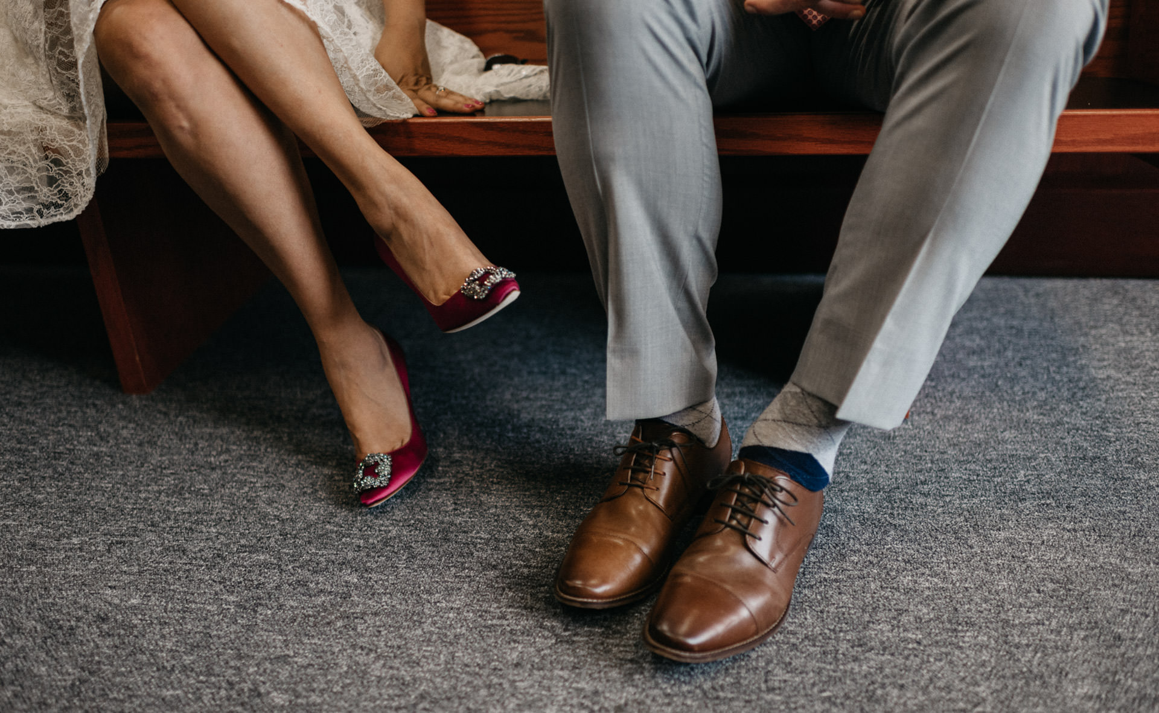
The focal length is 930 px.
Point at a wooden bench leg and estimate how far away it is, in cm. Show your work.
Position in the image: (161, 268)
Opposite edges: (143, 159), (175, 367)
Span in pixels = √((175 - 143)² + (367 - 159)²) = 210 px
Actual span ≈ 27.3 cm
Distance from the camera = focal length × actual span / span in pixels = 930 × 27.3 / 210 = 120.9 cm
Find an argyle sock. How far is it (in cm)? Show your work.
Position in the image: (797, 437)
Opposite edges: (758, 418), (836, 456)
Span in pixels = √((836 - 758)² + (456 - 418)²) = 87 px
Actual span ≈ 7.3 cm
Distance from the camera = focal length × actual span / span in pixels = 930 × 7.3 / 87 = 78.0 cm
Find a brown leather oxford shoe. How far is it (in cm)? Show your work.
Position in the image: (735, 568)
Opposite edges: (680, 658), (791, 480)
Span in pixels = √((791 - 680)² + (658 - 480)²) = 210 px
Actual span ≈ 16.8 cm
Distance from the camera = focal length × actual span / span in pixels = 930 × 16.8 / 210 = 74.4 cm
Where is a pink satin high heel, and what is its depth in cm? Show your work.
Position in the image: (401, 458)
Opposite edges: (378, 505), (401, 347)
Span in pixels = √((401 - 378)² + (505 - 347)²) = 160 px
Actual span ≈ 16.1 cm
Distance from the camera = focal length × actual span / span in pixels = 930 × 16.1 / 160 = 93.6 cm
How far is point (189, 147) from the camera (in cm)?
87.2
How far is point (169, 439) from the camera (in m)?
1.066
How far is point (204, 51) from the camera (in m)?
0.870
